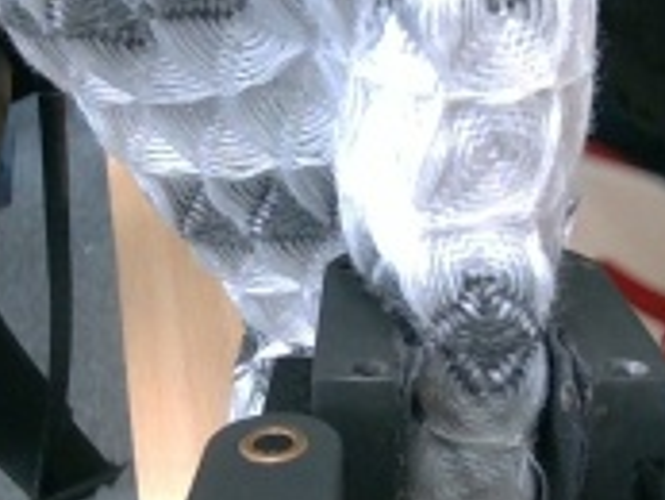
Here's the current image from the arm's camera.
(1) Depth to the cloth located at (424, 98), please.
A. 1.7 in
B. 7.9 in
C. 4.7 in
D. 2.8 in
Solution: D
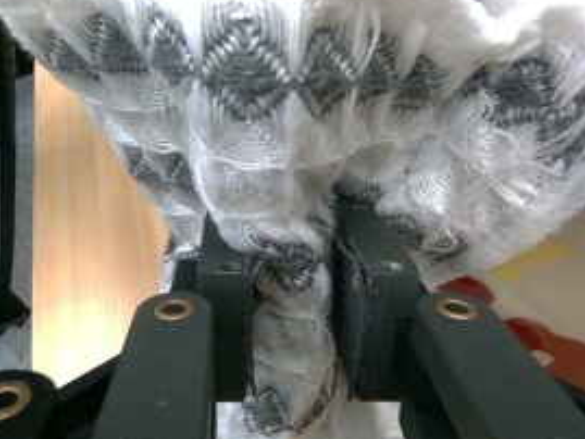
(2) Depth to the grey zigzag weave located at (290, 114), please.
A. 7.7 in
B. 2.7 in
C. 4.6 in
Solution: B
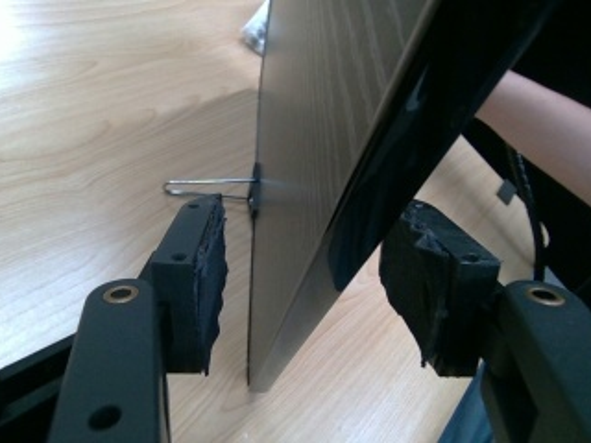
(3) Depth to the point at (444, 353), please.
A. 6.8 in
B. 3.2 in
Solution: B
